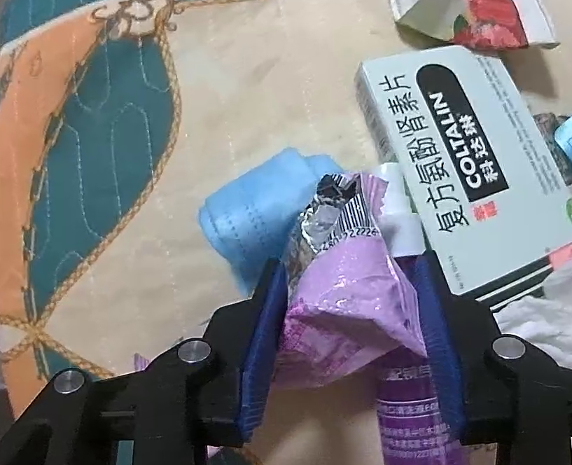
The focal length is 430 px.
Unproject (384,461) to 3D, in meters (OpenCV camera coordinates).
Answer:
(0.032, 0.087, 0.143)

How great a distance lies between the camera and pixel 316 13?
0.655 ft

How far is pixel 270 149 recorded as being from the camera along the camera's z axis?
18.9 cm

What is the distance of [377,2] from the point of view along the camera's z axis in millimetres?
200

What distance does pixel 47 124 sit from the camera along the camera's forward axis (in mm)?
193

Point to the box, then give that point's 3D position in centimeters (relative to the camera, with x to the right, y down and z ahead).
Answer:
(467, 174), at (7.2, -2.2, 16.0)

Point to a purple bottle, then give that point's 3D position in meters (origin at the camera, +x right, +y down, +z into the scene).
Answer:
(421, 440), at (0.043, 0.074, 0.132)

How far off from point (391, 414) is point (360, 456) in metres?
0.036

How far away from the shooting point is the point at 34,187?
18.8 centimetres

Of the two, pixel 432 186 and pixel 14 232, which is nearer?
pixel 432 186

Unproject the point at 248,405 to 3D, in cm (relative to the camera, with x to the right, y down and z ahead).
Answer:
(-0.8, 3.2, 7.6)

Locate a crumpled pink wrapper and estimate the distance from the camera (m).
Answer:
[345, 309], 0.105 m

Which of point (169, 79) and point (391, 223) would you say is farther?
point (169, 79)

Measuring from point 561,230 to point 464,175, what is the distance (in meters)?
0.050

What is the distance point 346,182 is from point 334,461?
11.4 centimetres

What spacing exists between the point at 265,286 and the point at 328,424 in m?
0.086

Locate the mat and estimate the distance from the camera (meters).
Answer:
(240, 37), 0.199 meters

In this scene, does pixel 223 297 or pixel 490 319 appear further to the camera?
pixel 223 297

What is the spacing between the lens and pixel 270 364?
0.094 m

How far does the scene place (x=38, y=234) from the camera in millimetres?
183

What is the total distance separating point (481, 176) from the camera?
16.0cm
